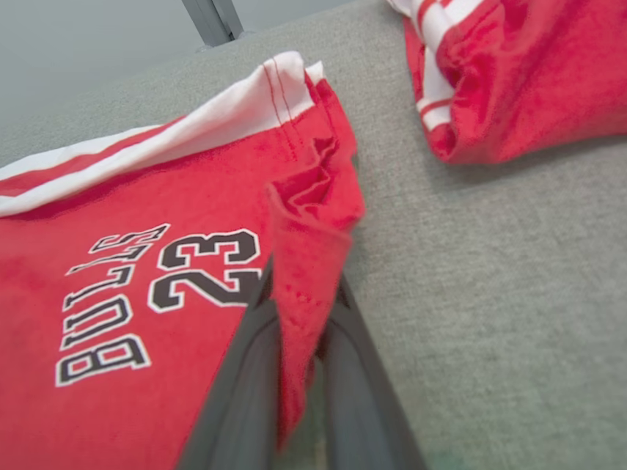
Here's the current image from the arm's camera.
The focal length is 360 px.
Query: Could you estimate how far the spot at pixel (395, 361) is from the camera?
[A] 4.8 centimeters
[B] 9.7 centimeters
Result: [B]
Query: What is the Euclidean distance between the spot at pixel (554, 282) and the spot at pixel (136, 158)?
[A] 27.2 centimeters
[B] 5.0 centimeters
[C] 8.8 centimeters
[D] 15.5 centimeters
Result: [D]
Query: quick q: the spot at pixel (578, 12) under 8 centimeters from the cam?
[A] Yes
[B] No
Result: [B]
